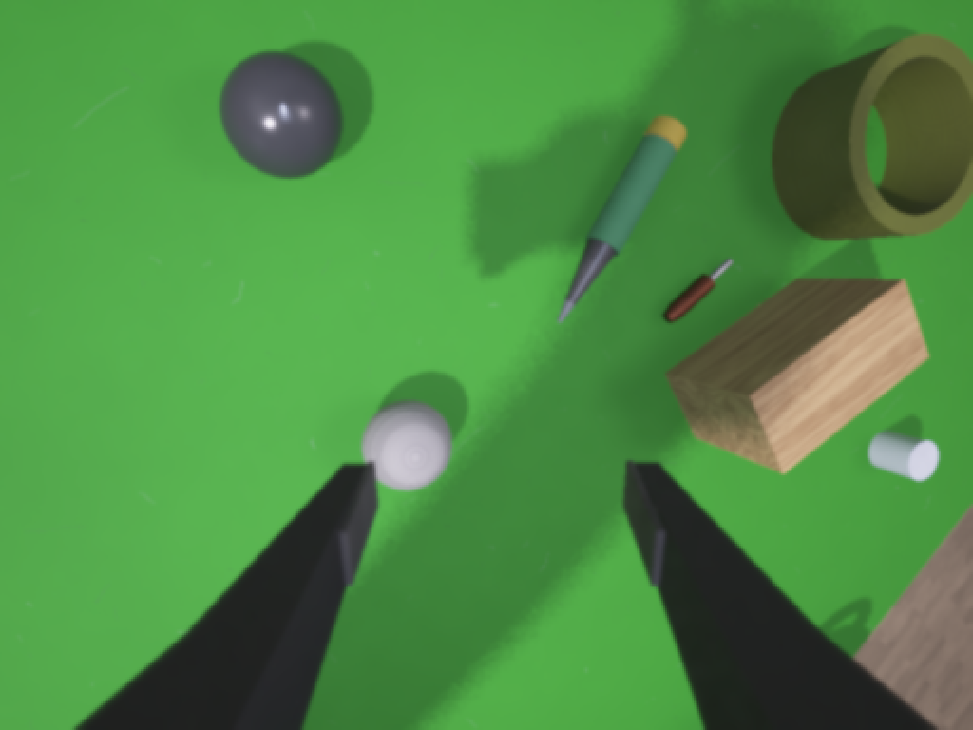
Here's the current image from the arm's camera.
With respect to the fingers, the roll of tape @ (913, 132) is located on the right.
Taken left-right from the claw, the cylinder is located 25.1 cm to the right.
Along the gripper's own axes, the marker is offset from the fingertips by 6.1 cm to the right, 5.2 cm up and 16.5 cm forward.
The gap from the gripper tips to the plug is around 20.7 cm.
The lateral offset of the ball @ (282, 115) from the gripper fingertips is 7.6 cm to the left.
The arm's lateral step to align the jaws with the ball @ (407, 443) is 3.8 cm to the left.
For a straight-on approach to the point at (512, 633), shift the end effector 0.8 cm to the right and 17.0 cm down.
